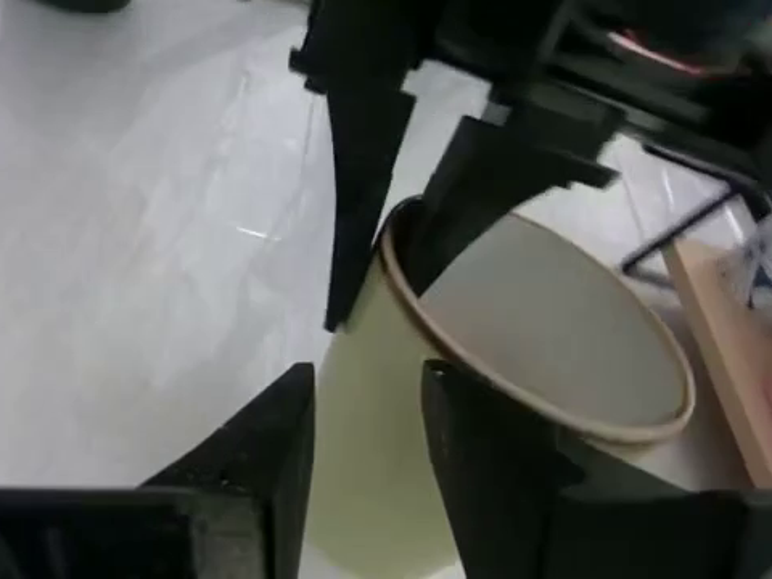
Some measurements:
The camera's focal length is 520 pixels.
Should you shift left or right to be lined up with the wooden board near (748, 351)? Reply in plain English.
=> Right, that's it.
